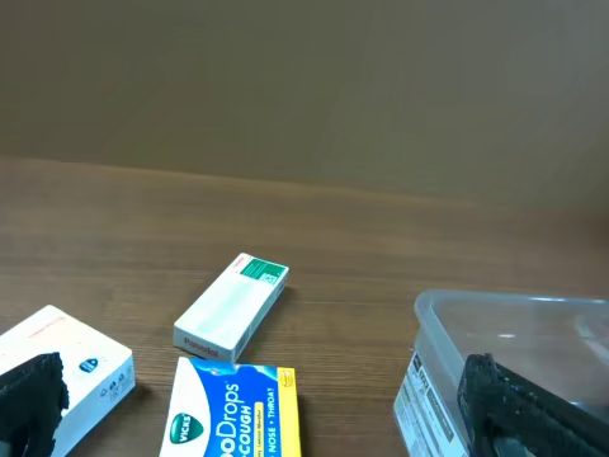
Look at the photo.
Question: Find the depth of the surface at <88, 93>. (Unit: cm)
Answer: 51.8

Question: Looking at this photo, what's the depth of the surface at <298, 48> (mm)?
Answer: 530

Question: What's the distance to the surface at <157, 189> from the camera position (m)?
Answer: 0.531

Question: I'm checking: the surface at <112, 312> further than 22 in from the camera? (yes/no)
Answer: no

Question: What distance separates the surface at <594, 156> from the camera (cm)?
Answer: 68.0

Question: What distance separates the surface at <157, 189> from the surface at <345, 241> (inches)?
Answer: 10.0

